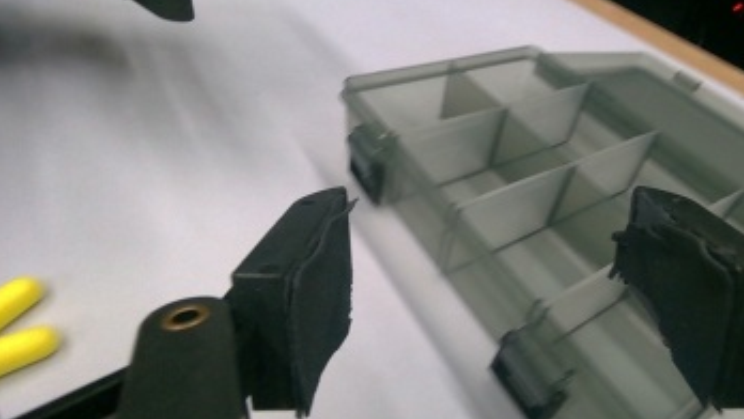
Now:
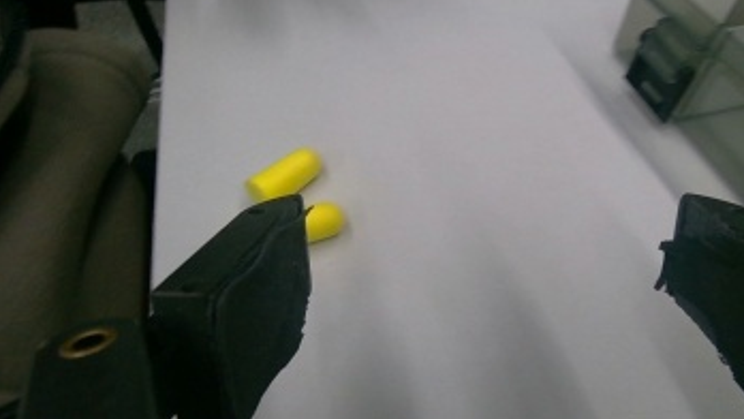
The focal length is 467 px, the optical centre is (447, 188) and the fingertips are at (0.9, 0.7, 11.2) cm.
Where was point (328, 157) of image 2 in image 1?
[53, 279]
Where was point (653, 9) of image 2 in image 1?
[354, 118]
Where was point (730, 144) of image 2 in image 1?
[429, 216]
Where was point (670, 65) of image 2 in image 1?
[365, 161]
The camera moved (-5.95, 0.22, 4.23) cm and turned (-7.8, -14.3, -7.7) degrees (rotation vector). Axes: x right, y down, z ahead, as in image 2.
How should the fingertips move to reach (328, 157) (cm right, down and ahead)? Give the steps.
Same point in image 1: (53, 279)
Lens distortion: small
Without the rotation = (53, 279) rotated by (7.8, 14.3, 7.7) degrees = (220, 168)
Parallax in x = 220 − 328 = -108 px
Pixels from centre = 220 − 447 = -227 px
Depth = (focal length × move right − pixels from centre × move ahead) / parallax = (467 × (-5.95) − (-227) × 4.23) / (-108) = (-2778.65 − (-960.21)) / (-108) = -1818.44 / (-108) = 16.8 cm
Right of the camera = (x − centre x) × depth / focal length = (328 − 447) × 16.8 / 467 = -4.3 cm
Down from the camera = (y − centre y) × depth / focal length = (157 − 188) × 16.8 / 467 = -1.1 cm
Offset = (right, down, depth) − fingertips = (-4.3, -1.1, 16.8) − (0.9, 0.7, 11.2) = (-5.2, -1.8, 5.6) cm
Between the fingers? no
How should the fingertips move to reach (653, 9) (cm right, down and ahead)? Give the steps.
Same point in image 1: (354, 118)
Lens distortion: small
Without the rotation = (354, 118) rotated by (7.8, 14.3, 7.7) degrees = (485, 48)
Parallax in x = 485 − 653 = -168 px
Pixels from centre = 485 − 447 = 38 px
Depth = (focal length × move right − pixels from centre × move ahead) / parallax = (467 × (-5.95) − 38 × 4.23) / (-168) = (-2778.65 − 160.74) / (-168) = -2939.39 / (-168) = 17.5 cm
Right of the camera = (x − centre x) × depth / focal length = (653 − 447) × 17.5 / 467 = 7.7 cm
Down from the camera = (y − centre y) × depth / focal length = (9 − 188) × 17.5 / 467 = -6.7 cm
Offset = (right, down, depth) − fingertips = (7.7, -6.7, 17.5) − (0.9, 0.7, 11.2) = (6.8, -7.4, 6.3) cm
Between the fingers? no
